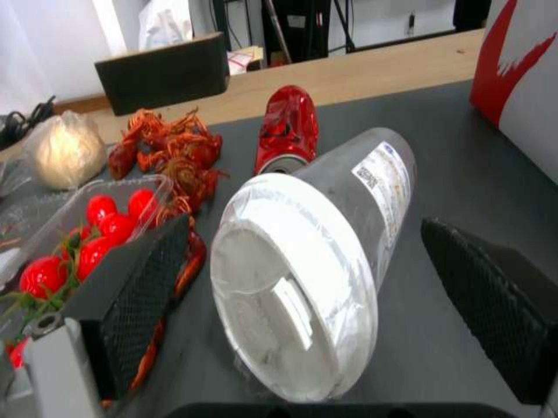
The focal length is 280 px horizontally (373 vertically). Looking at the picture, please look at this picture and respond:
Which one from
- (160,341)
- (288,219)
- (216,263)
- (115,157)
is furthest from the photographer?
(115,157)

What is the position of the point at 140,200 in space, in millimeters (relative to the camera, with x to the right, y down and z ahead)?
(-132, -8, 268)

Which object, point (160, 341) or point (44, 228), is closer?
point (160, 341)

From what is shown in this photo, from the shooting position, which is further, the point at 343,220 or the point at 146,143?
the point at 146,143

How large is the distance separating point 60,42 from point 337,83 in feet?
1.825

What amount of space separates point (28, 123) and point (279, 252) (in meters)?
0.704

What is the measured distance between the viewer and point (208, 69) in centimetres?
53.4

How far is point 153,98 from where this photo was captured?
0.549 metres

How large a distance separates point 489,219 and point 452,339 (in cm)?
9.5

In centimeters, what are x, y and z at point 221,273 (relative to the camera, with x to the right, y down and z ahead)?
(-2.9, 2.3, 14.1)

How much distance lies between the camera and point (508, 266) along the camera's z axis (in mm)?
83

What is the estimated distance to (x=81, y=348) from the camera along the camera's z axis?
0.219 feet

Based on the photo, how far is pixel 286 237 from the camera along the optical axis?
11.1 centimetres

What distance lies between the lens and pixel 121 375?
7.4cm

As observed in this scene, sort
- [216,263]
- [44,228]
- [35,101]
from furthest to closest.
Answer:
1. [35,101]
2. [44,228]
3. [216,263]

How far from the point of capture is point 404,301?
0.181 metres

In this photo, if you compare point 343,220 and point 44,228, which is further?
point 44,228

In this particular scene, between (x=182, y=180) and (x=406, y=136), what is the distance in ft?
0.809

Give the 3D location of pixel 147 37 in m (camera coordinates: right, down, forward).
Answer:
(-0.259, -0.256, 0.552)

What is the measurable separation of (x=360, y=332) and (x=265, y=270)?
4.2 cm

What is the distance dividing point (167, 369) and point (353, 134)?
0.273 metres

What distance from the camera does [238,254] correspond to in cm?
12.9

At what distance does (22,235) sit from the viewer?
0.300 m
